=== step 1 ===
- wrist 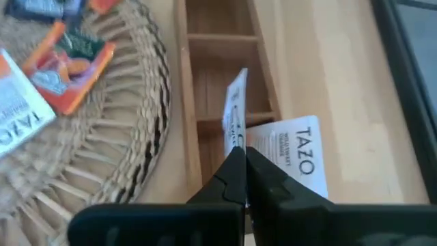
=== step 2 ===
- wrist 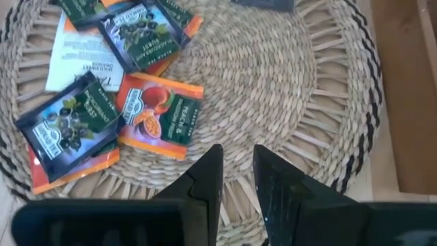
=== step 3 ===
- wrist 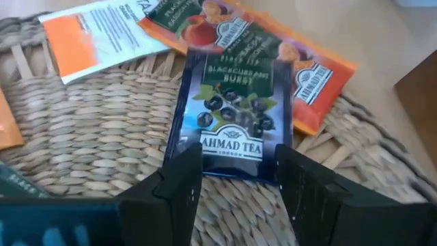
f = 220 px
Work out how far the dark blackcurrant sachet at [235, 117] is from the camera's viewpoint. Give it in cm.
12.2 centimeters
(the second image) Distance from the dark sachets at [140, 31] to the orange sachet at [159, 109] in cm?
8.0 centimeters
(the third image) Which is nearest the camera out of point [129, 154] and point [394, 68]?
point [129, 154]
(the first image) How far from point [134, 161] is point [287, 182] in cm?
15.4 centimeters
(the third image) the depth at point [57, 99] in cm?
12.8 centimeters
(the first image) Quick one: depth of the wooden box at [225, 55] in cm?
21.9 centimeters
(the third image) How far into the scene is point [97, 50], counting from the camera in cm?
14.4 centimeters
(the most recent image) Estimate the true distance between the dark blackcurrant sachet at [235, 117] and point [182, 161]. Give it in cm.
4.7 centimeters
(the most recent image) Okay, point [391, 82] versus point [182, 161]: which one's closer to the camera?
point [182, 161]
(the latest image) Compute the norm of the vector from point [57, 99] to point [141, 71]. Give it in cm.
5.1 centimeters
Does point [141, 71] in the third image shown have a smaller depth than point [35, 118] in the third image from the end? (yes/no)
yes
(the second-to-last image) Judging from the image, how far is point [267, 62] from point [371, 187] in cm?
14.3 centimeters
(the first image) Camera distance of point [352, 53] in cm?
29.1 centimeters
